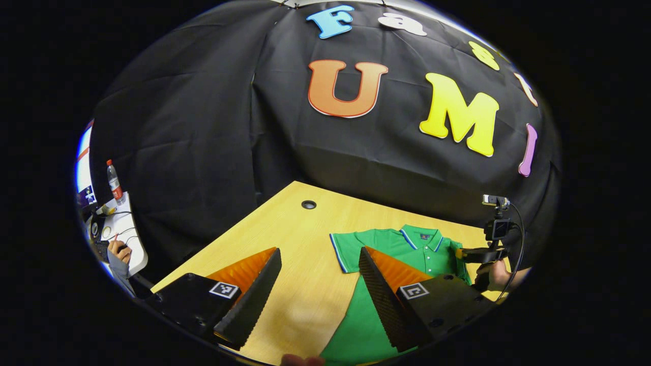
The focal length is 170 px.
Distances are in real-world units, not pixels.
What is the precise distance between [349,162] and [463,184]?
0.457 meters

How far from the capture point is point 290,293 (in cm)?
22.8

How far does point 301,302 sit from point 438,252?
1.298ft

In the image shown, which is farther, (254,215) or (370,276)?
(254,215)

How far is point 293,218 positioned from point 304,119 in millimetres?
416

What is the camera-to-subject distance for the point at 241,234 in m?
0.348

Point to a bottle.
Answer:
[114,181]

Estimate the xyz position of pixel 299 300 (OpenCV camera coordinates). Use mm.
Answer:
(-43, 228, 217)

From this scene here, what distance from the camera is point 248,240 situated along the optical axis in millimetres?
338

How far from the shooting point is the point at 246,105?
52.4cm

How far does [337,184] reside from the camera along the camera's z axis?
25.12 inches

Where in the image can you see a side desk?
(124, 231)

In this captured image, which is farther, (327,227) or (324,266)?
(327,227)

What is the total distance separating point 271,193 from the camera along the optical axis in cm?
76.8

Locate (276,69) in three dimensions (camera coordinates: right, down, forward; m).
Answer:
(-0.201, -0.554, 0.493)

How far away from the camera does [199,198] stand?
1.698 ft

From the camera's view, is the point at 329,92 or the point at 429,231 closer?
the point at 429,231

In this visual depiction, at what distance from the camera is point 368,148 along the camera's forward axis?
53.8 cm

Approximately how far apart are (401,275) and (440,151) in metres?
0.533
